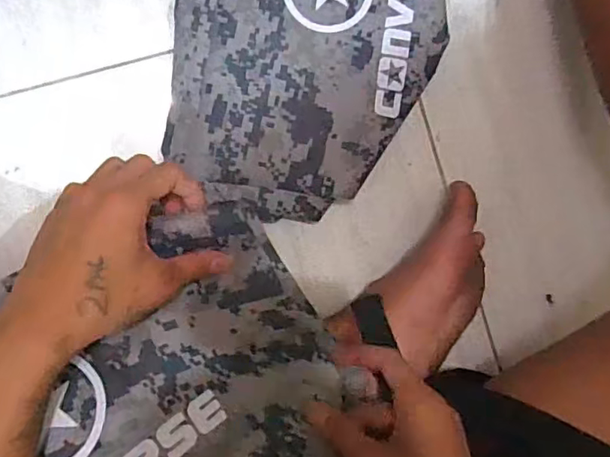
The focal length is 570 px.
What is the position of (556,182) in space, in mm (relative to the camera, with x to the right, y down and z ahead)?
(231, -45, 542)

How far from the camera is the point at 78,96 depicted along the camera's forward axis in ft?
1.491

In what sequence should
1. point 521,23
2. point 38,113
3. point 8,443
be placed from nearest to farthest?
point 8,443, point 38,113, point 521,23

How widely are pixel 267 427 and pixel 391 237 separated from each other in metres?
0.196

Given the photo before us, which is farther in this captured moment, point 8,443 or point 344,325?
point 344,325

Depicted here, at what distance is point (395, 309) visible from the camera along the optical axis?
0.463 meters

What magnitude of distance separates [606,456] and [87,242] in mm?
384

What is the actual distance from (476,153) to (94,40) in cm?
35.4

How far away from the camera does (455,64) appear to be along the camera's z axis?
0.529m

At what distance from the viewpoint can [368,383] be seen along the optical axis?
0.435 m

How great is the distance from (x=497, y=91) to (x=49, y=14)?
40.1 cm

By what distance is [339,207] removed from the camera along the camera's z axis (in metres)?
0.510

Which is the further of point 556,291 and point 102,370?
point 556,291

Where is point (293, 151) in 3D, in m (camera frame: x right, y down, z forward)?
(-0.010, -0.064, 0.463)

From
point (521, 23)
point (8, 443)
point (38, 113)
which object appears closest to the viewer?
point (8, 443)

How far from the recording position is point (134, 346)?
0.397 metres

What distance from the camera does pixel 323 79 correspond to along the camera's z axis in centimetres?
46.9

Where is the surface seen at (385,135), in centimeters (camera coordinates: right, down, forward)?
(6.7, -8.0, 48.1)

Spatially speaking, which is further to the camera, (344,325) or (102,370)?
(344,325)

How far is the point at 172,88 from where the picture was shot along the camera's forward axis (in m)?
0.462

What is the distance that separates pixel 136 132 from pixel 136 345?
176 mm

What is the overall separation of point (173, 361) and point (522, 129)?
0.371m

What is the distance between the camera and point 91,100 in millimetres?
457
